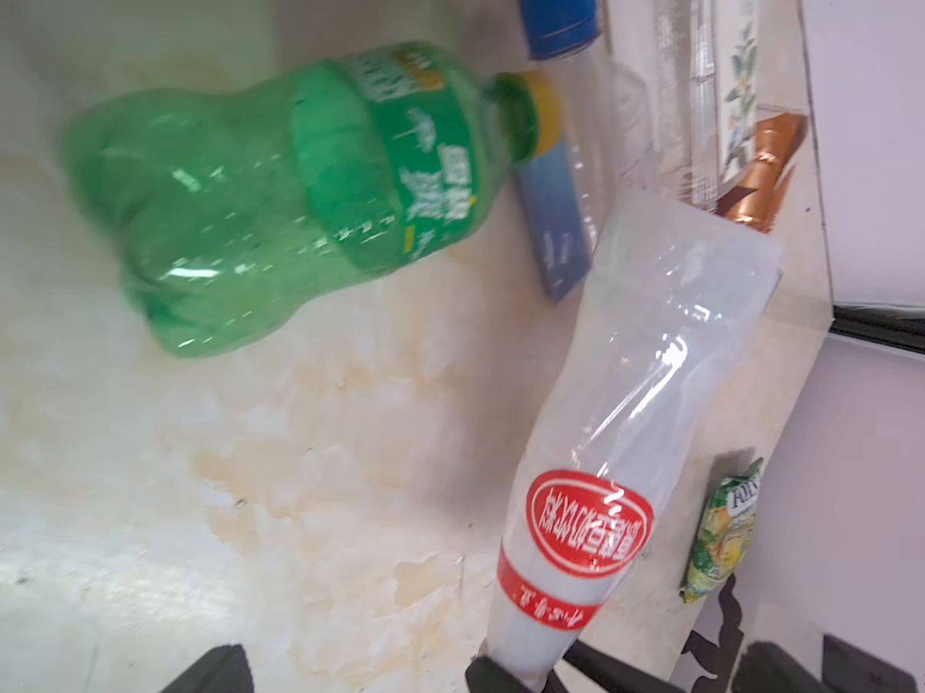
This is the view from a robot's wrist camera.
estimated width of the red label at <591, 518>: 0.041 m
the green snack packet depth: 0.581 m
